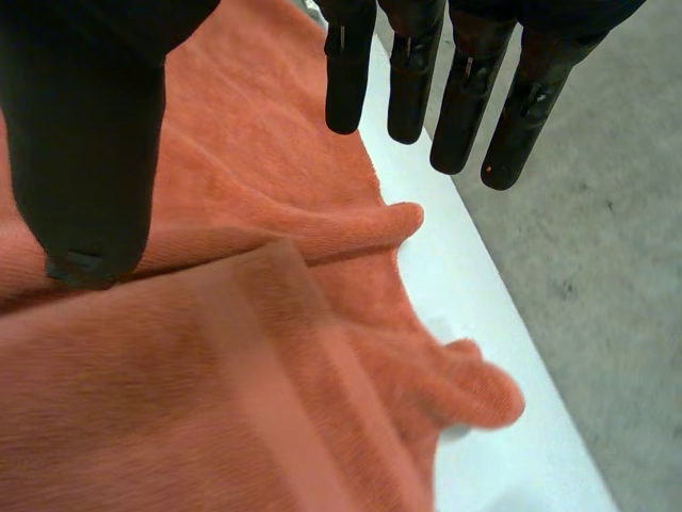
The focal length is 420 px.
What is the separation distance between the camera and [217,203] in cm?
28.7

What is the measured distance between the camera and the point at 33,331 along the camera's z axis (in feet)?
0.61

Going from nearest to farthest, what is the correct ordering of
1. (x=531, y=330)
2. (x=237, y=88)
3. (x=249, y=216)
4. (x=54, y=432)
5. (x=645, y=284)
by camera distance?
(x=54, y=432)
(x=249, y=216)
(x=237, y=88)
(x=645, y=284)
(x=531, y=330)

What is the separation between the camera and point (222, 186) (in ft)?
0.97

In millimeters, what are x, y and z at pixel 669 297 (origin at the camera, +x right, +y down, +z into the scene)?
(393, 53, 491)

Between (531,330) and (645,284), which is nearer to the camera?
(645,284)

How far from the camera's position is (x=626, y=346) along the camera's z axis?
520mm

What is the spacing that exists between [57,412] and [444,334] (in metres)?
0.33

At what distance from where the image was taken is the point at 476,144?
25.37 inches

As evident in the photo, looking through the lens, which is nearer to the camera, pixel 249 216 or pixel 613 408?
pixel 249 216

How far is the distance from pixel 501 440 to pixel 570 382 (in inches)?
8.71

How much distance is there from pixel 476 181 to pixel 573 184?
0.14 m

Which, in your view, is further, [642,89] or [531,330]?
[531,330]

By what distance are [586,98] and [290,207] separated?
45.5 centimetres

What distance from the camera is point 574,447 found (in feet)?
1.72

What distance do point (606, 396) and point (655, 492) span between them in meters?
0.12

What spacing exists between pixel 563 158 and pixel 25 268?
1.969 ft

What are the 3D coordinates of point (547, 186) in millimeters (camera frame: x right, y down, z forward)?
(291, -92, 580)

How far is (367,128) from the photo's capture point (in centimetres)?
51.8

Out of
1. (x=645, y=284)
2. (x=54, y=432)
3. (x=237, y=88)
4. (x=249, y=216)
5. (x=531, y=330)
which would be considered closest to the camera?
(x=54, y=432)

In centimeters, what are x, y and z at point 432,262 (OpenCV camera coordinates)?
(10.7, 1.2, 47.5)

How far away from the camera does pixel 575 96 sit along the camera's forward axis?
1.820 feet

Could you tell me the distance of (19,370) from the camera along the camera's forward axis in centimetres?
17.4
